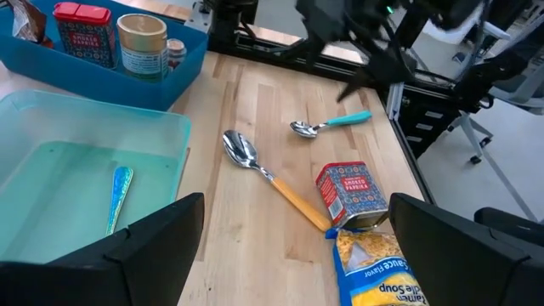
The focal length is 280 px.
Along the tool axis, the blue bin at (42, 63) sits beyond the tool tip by 28.5cm.
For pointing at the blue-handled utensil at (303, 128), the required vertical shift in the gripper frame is down.
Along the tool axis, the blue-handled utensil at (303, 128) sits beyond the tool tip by 34.1cm.
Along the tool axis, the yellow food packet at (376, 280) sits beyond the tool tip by 12.4cm.
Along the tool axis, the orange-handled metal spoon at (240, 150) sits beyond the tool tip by 26.3cm.
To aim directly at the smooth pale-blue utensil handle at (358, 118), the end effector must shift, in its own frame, down.
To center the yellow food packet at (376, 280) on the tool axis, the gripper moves 9.4cm to the right and 16.0cm down.
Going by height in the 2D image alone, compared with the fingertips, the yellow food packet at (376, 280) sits lower.
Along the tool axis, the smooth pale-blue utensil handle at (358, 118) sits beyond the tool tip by 41.5cm.
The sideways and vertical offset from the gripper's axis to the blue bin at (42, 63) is 31.9cm to the left and 4.7cm up.
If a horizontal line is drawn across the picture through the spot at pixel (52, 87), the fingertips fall below it.
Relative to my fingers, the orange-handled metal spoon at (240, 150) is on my left.
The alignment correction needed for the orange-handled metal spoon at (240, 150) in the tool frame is 5.7cm to the left and 6.7cm down.
